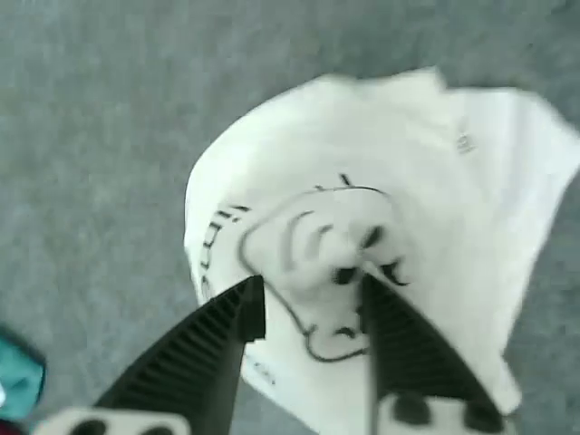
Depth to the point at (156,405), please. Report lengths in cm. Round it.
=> 8 cm
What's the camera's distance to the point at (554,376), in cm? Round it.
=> 22 cm
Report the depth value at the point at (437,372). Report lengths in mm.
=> 89 mm
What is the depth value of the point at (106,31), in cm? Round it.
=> 28 cm
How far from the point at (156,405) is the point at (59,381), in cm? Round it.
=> 21 cm
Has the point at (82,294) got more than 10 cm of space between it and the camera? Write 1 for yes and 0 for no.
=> 1
